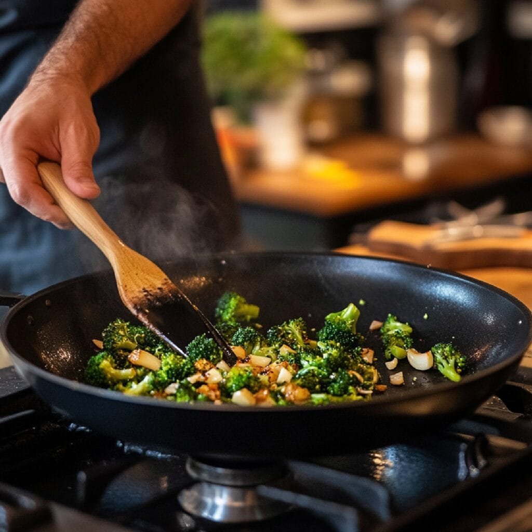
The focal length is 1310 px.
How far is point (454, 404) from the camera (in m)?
0.824
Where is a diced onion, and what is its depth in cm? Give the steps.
Location: (144, 359)
Edge pixels: (129, 354), (160, 366)
Size in pixels = sqrt((160 - 129)^2 + (366 - 354)^2) = 33 px
Actual size: about 2.5 cm
Distance = focal length * actual size / size in pixels = 1310 * 2.5 / 33 = 99.2 cm
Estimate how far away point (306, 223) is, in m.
1.896
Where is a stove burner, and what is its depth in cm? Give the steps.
Location: (230, 492)
Edge pixels: (180, 492), (289, 506)
Size in pixels = sqrt((289 - 180)^2 + (506 - 492)^2) = 110 px
Actual size: about 7.2 cm
Distance = focal length * actual size / size in pixels = 1310 * 7.2 / 110 = 85.7 cm
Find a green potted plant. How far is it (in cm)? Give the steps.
Location: (258, 78)
Edge pixels: (228, 11), (294, 163)
Size in pixels = sqrt((294 - 228)^2 + (163 - 11)^2) = 166 px
Actual size: about 28.2 cm
Distance = focal length * actual size / size in pixels = 1310 * 28.2 / 166 = 222.5 cm
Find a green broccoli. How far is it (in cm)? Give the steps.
Location: (128, 337)
Edge pixels: (102, 334), (160, 340)
Size in pixels = sqrt((160 - 102)^2 + (340 - 334)^2) = 58 px
Actual size: about 4.6 cm
Distance = focal length * actual size / size in pixels = 1310 * 4.6 / 58 = 103.9 cm
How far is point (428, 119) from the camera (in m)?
2.645
